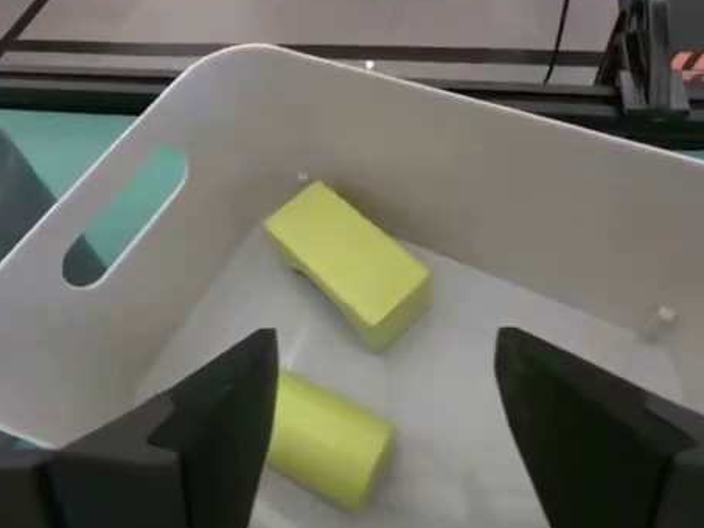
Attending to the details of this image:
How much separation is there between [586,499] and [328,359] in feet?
0.40

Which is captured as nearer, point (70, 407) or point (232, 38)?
point (70, 407)

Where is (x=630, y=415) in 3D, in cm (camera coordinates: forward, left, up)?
(6.8, -3.7, -2.0)

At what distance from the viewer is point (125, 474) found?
0.04 metres

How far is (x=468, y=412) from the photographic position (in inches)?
6.84

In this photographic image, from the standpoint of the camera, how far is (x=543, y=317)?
186mm

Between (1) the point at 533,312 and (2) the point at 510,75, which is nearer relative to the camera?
(1) the point at 533,312

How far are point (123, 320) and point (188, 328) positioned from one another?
0.111ft

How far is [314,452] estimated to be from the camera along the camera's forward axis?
15.0cm

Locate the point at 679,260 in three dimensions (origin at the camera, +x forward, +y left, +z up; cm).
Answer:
(14.1, -9.1, 0.1)

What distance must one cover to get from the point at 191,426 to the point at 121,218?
0.20 m

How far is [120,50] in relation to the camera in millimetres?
1732

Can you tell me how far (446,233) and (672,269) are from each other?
73 millimetres

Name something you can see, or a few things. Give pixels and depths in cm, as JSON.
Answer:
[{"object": "bin", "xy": [303, 120], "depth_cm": 18.0}, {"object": "bar", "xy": [347, 263], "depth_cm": 17.6}]

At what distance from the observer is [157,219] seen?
6.74 inches

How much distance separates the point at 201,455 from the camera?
6.1 centimetres

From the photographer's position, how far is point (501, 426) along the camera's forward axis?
170 mm

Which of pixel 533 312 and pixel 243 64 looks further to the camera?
pixel 533 312
